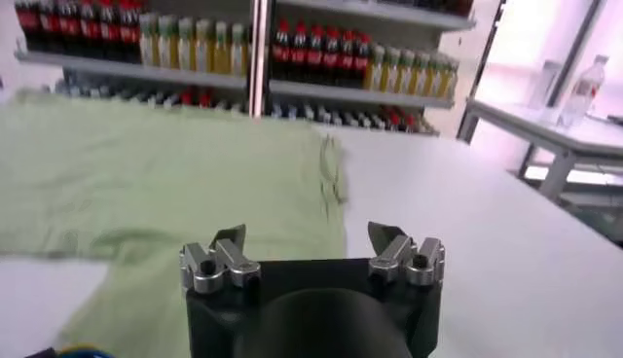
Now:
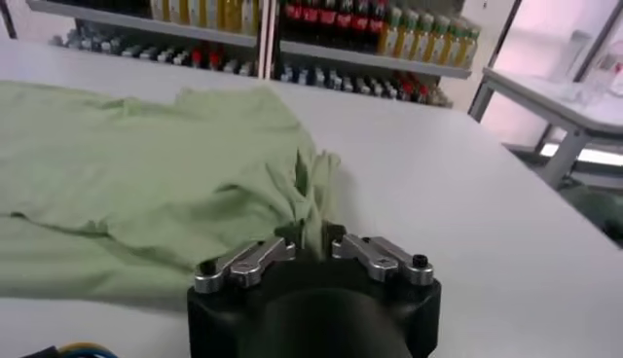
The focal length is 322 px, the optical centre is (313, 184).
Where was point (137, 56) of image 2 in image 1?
[127, 100]
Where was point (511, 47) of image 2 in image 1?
[489, 78]
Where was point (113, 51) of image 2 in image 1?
[102, 96]
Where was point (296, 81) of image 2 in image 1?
[286, 118]
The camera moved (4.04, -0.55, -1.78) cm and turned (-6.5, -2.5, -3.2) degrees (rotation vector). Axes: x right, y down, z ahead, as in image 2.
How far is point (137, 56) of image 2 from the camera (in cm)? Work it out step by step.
Same point in image 1: (127, 100)
Lens distortion: small
With the camera's turn undone = (127, 100) rotated by (6.5, 2.5, 3.2) degrees = (145, 52)
Disparity in x = 145 − 137 = 8 px, too small to triangulate
Depth ≈ 145.1 cm
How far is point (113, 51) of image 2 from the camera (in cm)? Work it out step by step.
Same point in image 1: (102, 96)
Lens distortion: small
With the camera's turn undone = (102, 96) rotated by (6.5, 2.5, 3.2) degrees = (120, 47)
Disparity in x = 120 − 113 = 7 px, too small to triangulate
Depth ≈ 139.2 cm
